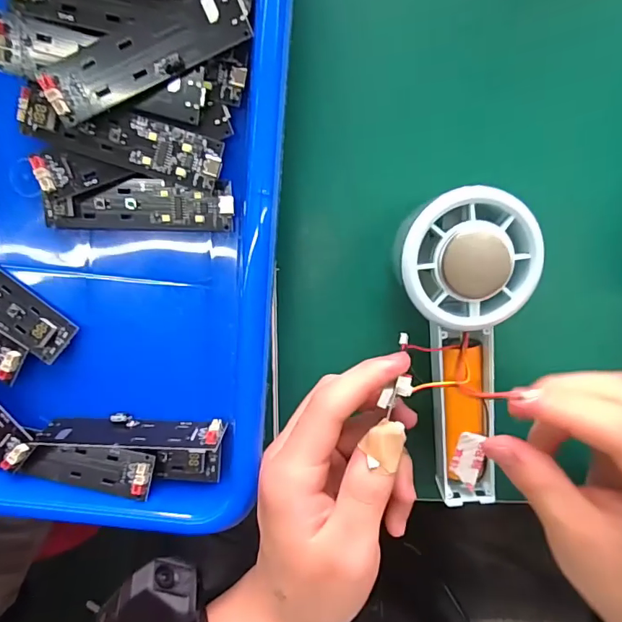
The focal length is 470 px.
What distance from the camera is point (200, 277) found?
0.799 ft

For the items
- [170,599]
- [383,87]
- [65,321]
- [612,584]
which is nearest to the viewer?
[612,584]

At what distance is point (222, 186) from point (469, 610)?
316 millimetres

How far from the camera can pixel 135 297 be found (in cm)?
24.7

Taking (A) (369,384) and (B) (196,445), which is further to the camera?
(B) (196,445)

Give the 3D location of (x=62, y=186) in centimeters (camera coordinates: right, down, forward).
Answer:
(-11.5, -5.6, 23.1)

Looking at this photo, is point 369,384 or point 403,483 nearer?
point 369,384

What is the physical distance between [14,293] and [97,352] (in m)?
0.049

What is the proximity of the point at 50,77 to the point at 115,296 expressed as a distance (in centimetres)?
9.8

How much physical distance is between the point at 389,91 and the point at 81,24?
15.2 cm

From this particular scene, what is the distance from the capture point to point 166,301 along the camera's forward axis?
0.808 ft

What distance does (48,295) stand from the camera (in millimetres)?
247

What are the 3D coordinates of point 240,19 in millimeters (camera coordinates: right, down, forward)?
(-29, -122, 213)

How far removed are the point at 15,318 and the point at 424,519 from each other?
28.8 centimetres

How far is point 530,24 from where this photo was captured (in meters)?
0.255

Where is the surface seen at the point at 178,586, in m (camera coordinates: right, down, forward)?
(-0.065, 0.137, 0.224)

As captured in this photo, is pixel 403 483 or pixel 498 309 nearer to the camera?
pixel 498 309

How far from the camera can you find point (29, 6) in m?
0.218

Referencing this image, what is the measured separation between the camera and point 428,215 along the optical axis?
19.3 centimetres

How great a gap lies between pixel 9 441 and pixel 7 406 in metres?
0.018

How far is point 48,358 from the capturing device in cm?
24.2

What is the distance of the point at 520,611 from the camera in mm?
288

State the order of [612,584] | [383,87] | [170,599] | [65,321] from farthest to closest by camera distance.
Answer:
[383,87] > [65,321] > [170,599] > [612,584]
